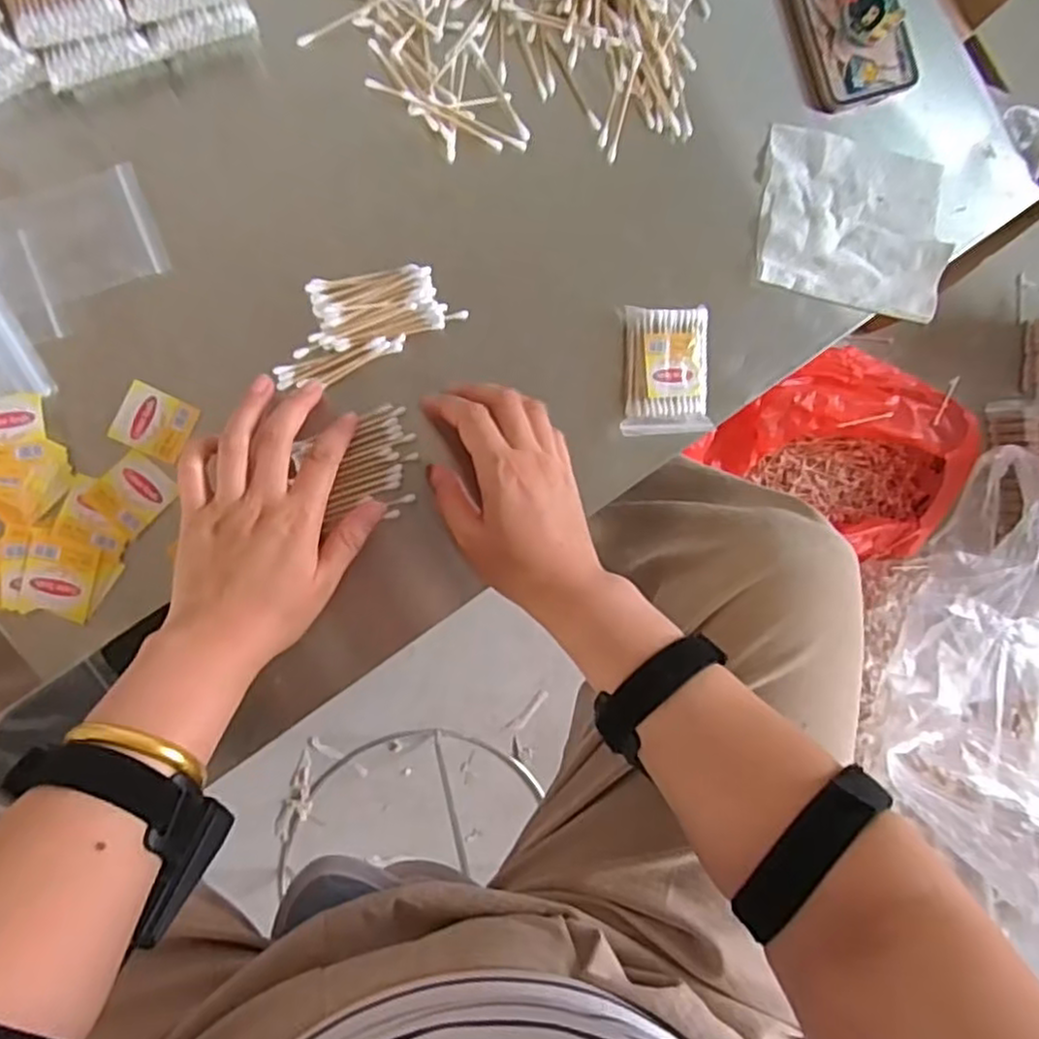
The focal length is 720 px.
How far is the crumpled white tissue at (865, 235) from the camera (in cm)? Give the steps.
Opposite edges: (761, 197), (952, 251)
Real size ≈ 14.6 cm
Size in pixels = √((952 − 761)² + (251 − 197)²) = 198 px
Distance = focal length × real size / size in pixels = 720 × 14.6 / 198 = 53.1 cm
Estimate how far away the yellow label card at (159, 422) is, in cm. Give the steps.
Opposite edges: (119, 406), (189, 438)
Real size ≈ 4.8 cm
Size in pixels = √((189 − 119)² + (438 − 406)²) = 77 px
Distance = focal length × real size / size in pixels = 720 × 4.8 / 77 = 44.9 cm
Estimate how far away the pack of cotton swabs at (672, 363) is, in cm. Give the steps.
Opposite edges: (666, 308), (666, 434)
Real size ≈ 8.8 cm
Size in pixels = 434 − 308 = 126 px
Distance = focal length × real size / size in pixels = 720 × 8.8 / 126 = 50.3 cm
